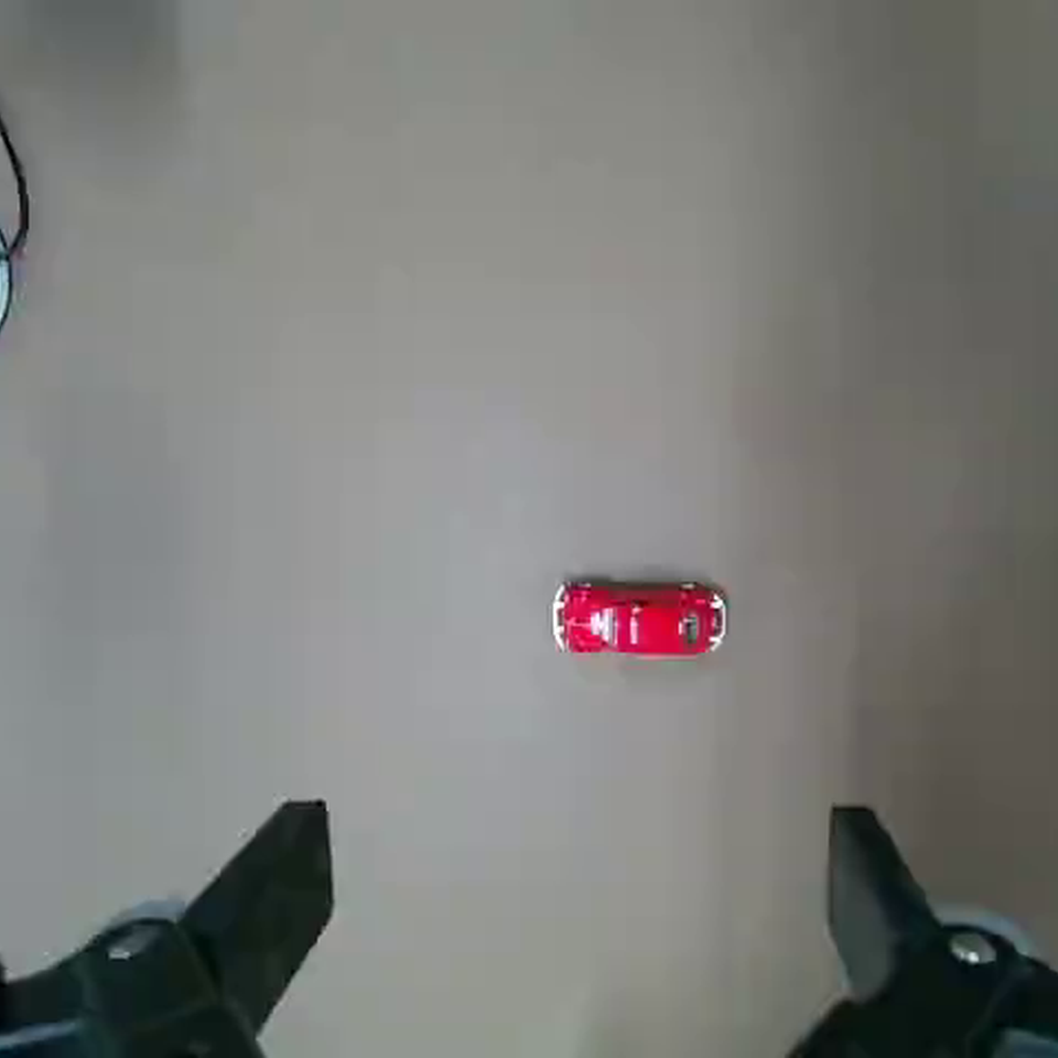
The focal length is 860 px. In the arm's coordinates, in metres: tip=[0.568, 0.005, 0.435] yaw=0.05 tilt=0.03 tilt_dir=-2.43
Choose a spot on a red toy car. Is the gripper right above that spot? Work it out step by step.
Red toy car: pixel (598, 618)
Spot straight below the gripper: (644, 521)
Gap right in the image ≈ -0.030 m
Gap up in the image ≈ -0.062 m
Image right, in the arm's axes = (cos(yaw), sin(yaw)) = (cos(0.05), sin(0.05)) = (0.999, 0.050)
Image up, in the arm's axes = (-sin(yaw), cos(yaw)) = (-0.050, 0.999)
Move = gap right * image right + gap up * image up = -0.030 * (0.999, 0.050) + (-0.062) * (-0.050, 0.999) = (-0.027, -0.063) m
Target = tip + move = (0.568, 0.005) + (-0.027, -0.063) = (0.541, -0.058) m
Length of the move = sqrt((-0.027)^2 + (-0.063)^2) = 0.069 m
Lined up (within 0.02 m)? 0.069 >= 0.02, so no
